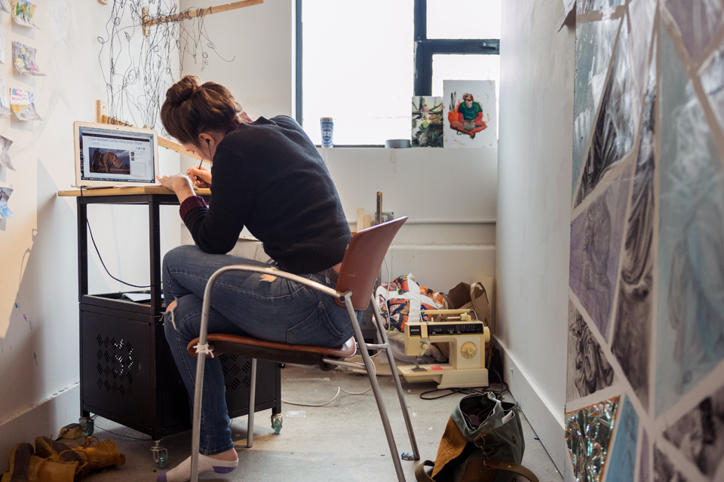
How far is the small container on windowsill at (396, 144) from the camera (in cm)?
297.5
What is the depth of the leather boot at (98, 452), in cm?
149.9
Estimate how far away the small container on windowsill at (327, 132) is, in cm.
300.0
